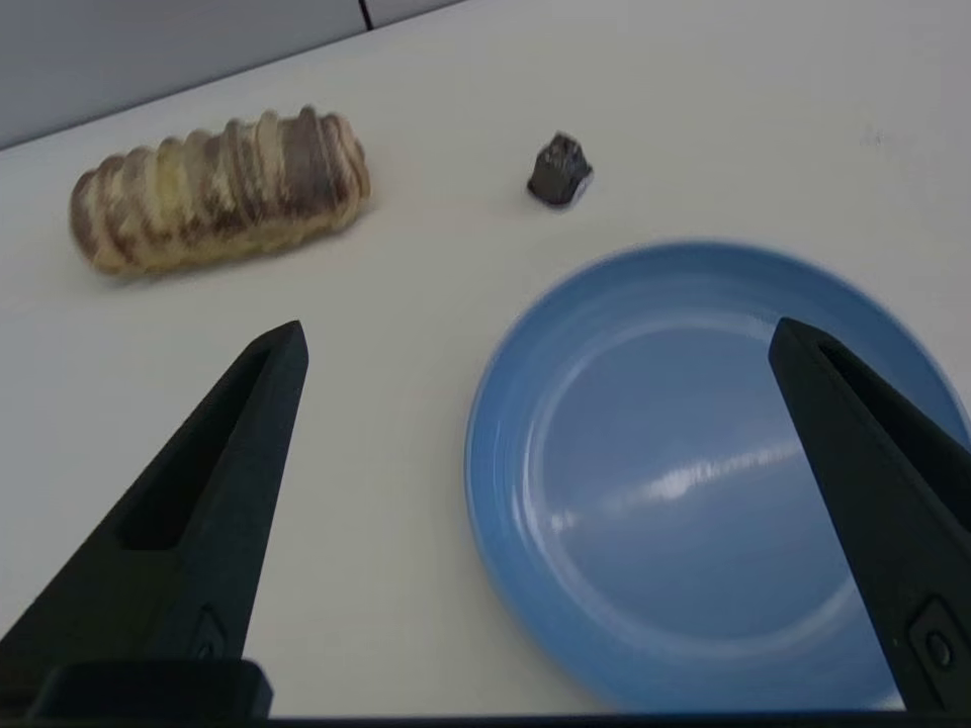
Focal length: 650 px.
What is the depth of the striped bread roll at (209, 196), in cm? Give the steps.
Real span ≈ 15.0 cm
Endpoints: (71, 231), (363, 158)
Apparent span = sqrt((363 - 71)^2 + (231 - 158)^2) = 301 px
Distance from the camera = focal length * real span / apparent span = 650 * 15.0 / 301 = 32.4 cm
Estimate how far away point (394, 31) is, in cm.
40.7
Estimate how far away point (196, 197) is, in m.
0.318
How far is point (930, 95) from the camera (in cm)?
34.9
